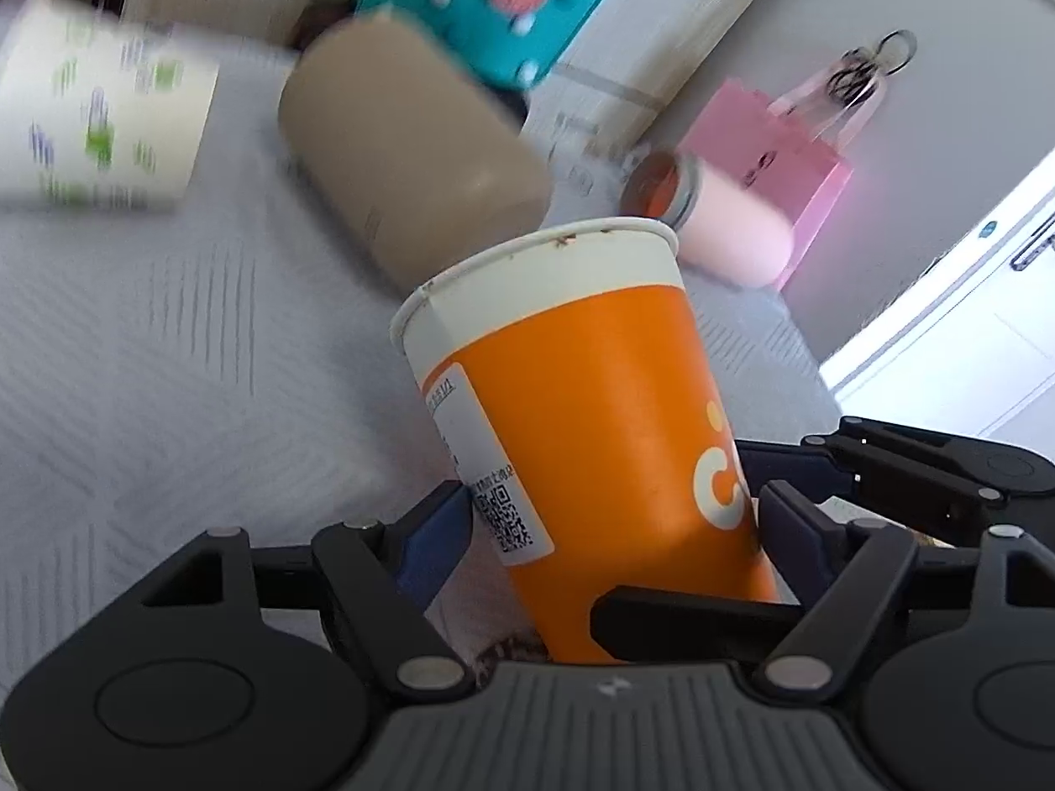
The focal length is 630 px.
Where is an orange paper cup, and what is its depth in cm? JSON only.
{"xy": [595, 432], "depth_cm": 13.3}
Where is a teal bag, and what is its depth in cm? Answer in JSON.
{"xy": [485, 4], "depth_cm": 69.3}
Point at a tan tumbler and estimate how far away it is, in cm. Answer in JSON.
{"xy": [410, 155], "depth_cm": 20.2}
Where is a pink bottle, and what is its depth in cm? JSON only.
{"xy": [721, 222], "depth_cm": 37.1}
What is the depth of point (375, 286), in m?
0.229
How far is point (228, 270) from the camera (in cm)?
18.8
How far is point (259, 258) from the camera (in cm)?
20.1
